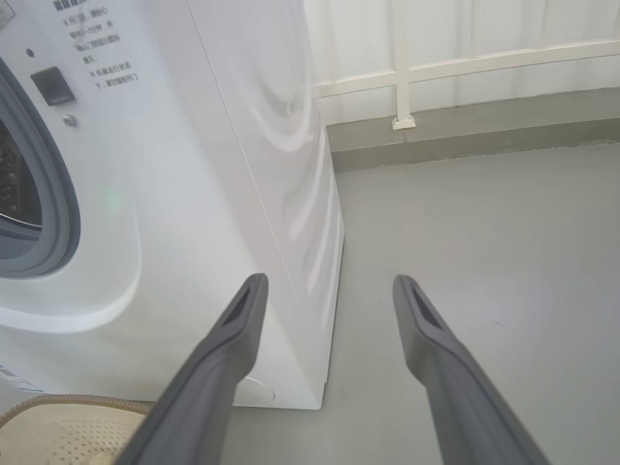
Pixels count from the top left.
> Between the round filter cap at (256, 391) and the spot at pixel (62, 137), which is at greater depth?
The round filter cap at (256, 391), it's more distant.
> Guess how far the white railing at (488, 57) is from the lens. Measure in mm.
Approximately 933 millimeters.
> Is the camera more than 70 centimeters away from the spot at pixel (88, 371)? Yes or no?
no
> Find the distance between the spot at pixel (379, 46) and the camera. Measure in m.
Looks like 0.993 meters.
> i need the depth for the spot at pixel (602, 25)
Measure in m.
It's about 0.841 meters away.
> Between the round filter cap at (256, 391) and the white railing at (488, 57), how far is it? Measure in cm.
Approximately 106.6 centimeters.
